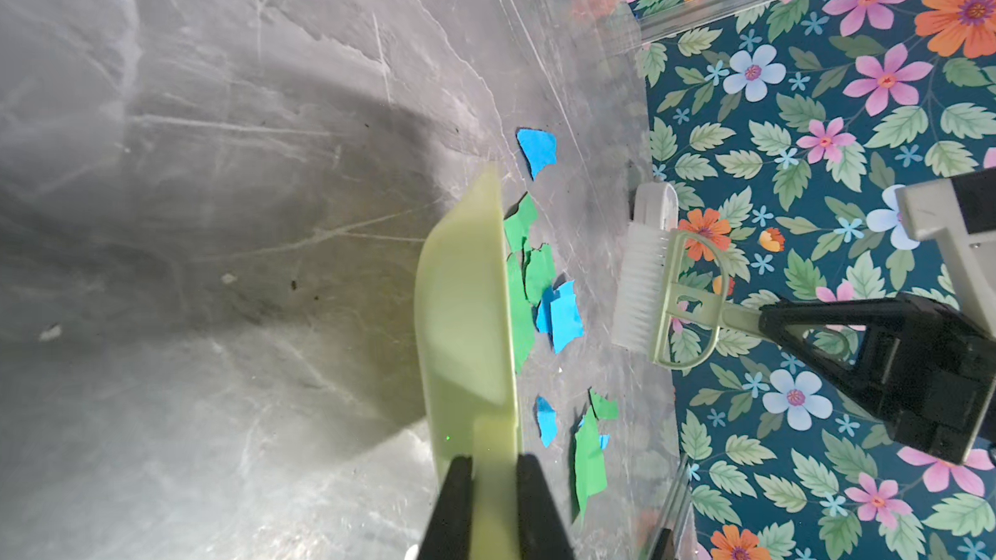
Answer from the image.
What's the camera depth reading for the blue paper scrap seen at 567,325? 332 millimetres
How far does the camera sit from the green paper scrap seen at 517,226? 288 millimetres
